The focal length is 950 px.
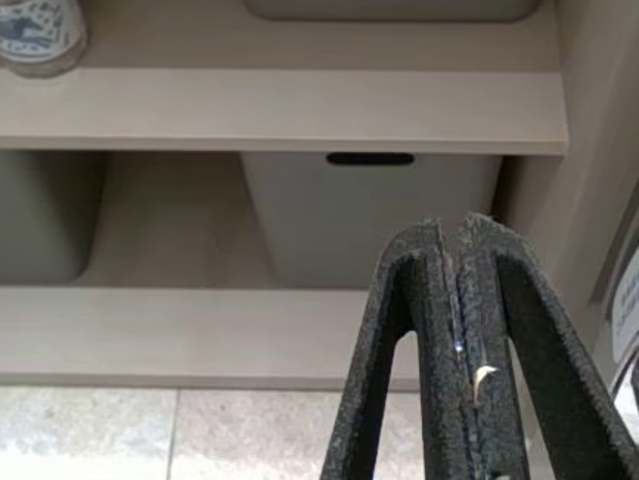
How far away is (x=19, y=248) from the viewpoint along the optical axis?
105.9 centimetres

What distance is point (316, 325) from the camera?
1.086 meters

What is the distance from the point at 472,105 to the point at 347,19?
0.121m

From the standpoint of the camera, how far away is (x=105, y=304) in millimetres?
1114

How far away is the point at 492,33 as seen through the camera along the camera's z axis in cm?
75.1

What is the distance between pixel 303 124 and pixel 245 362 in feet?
1.379

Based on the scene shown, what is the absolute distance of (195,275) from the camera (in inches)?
44.46

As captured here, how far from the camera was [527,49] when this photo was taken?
2.428 feet

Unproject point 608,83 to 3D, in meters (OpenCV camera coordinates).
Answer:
(0.175, -0.094, 0.570)

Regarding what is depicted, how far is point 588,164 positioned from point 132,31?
1.228 ft

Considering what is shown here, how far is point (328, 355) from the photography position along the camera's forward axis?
1.062 meters

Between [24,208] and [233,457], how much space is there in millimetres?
345

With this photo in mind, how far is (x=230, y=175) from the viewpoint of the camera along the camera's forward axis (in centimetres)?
119.8

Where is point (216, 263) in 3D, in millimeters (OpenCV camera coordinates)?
(-119, 29, 1135)

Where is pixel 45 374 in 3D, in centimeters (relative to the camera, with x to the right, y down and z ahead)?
(-30.5, 15.1, 107.9)

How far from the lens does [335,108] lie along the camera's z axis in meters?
0.724
